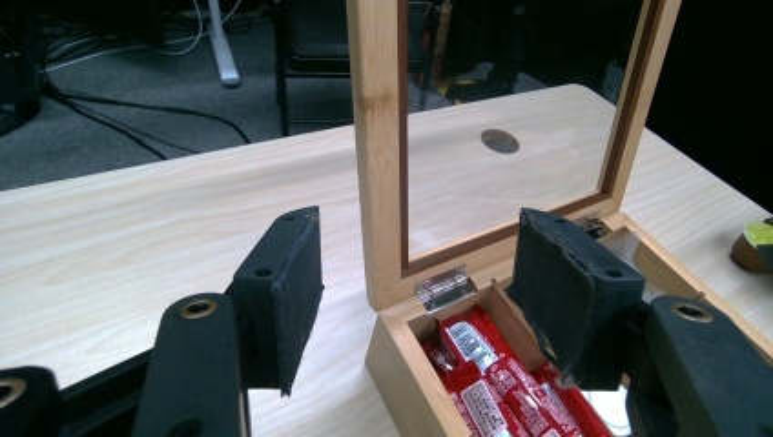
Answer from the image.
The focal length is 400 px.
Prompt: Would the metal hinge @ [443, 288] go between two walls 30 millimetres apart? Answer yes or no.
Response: yes

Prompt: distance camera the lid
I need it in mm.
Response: Roughly 230 millimetres.

